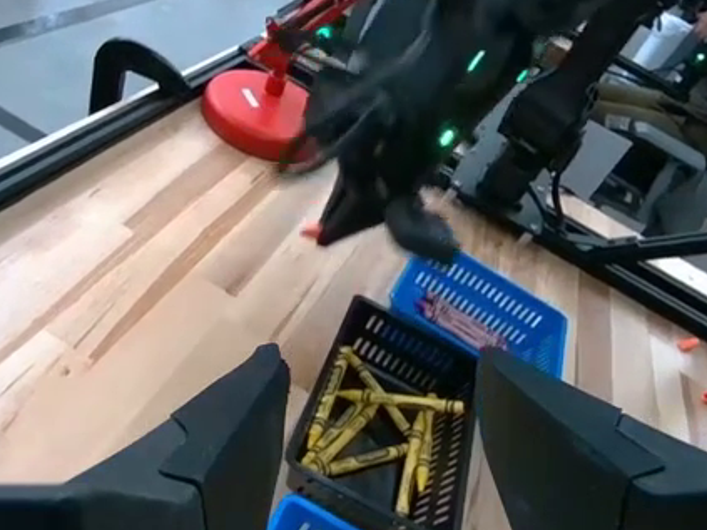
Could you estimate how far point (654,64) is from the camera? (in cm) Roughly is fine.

Approximately 174 cm.

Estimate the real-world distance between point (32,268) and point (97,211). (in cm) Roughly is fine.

Approximately 8 cm.

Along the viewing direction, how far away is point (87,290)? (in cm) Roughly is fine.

Approximately 39 cm.

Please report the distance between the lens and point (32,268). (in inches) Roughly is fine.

Approximately 15 in.

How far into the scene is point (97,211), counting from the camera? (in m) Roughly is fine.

Approximately 0.45 m.

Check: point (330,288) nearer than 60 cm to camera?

Yes.

